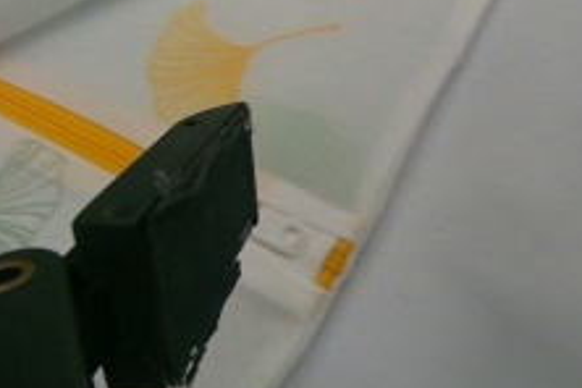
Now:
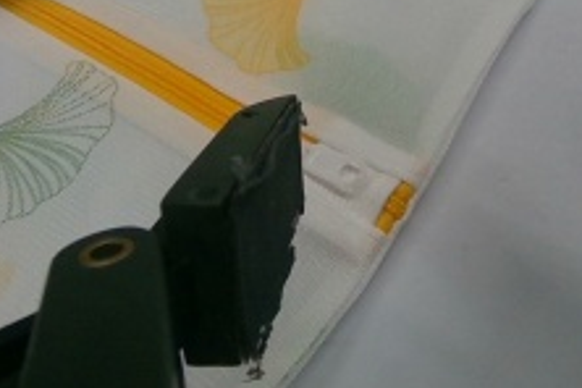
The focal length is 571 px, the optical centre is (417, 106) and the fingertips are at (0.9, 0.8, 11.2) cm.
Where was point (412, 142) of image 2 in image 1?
[351, 201]
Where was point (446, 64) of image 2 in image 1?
[382, 123]
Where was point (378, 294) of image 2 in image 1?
[323, 351]
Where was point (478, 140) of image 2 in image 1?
[412, 196]
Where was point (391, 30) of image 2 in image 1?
[329, 93]
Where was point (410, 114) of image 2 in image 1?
[348, 174]
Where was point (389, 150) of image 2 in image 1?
[328, 210]
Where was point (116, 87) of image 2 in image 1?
[65, 164]
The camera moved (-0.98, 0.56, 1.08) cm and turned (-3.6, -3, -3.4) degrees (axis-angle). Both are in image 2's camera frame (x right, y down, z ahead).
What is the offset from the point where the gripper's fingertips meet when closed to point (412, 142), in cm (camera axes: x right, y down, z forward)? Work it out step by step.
In image 1: (351, 201)
Lens distortion: small
Corrected for the turn = (351, 201) rotated by (3.6, 3, 3.4) degrees = (377, 161)
Disparity in x = 377 − 412 = -35 px
Pixels from centre = 377 − 417 = -40 px
Depth = (focal length × move right − pixels from centre × move ahead) ÷ disparity = (571 × (-0.98) − (-40) × 1.08) ÷ (-35) = (-559.58 − (-43.2)) ÷ (-35) = -516.38 ÷ (-35) = 14.8 cm
Right of the camera = (x − centre x) × depth ÷ focal length = (412 − 417) × 14.8 ÷ 571 = -0.1 cm
Down from the camera = (y − centre y) × depth ÷ focal length = (142 − 106) × 14.8 ÷ 571 = 0.9 cm
Offset = (right, down, depth) − fingertips = (-0.1, 0.9, 14.8) − (0.9, 0.8, 11.2) = (-1.0, 0.1, 3.6) cm
Between the fingers? no
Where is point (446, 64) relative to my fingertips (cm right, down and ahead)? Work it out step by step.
In image 1: (382, 123)
Lens distortion: small
Corrected for the turn = (382, 123) rotated by (3.6, 3, 3.4) degrees = (412, 86)
Disparity in x = 412 − 446 = -34 px
Pixels from centre = 412 − 417 = -5 px
Depth = (focal length × move right − pixels from centre × move ahead) ÷ disparity = (571 × (-0.98) − (-5) × 1.08) ÷ (-34) = (-559.58 − (-5.4)) ÷ (-34) = -554.18 ÷ (-34) = 16.3 cm
Right of the camera = (x − centre x) × depth ÷ focal length = (446 − 417) × 16.3 ÷ 571 = 0.8 cm
Down from the camera = (y − centre y) × depth ÷ focal length = (64 − 106) × 16.3 ÷ 571 = -1.2 cm
Offset = (right, down, depth) − fingertips = (0.8, -1.2, 16.3) − (0.9, 0.8, 11.2) = (-0.1, -2.0, 5.1) cm
Between the fingers? no
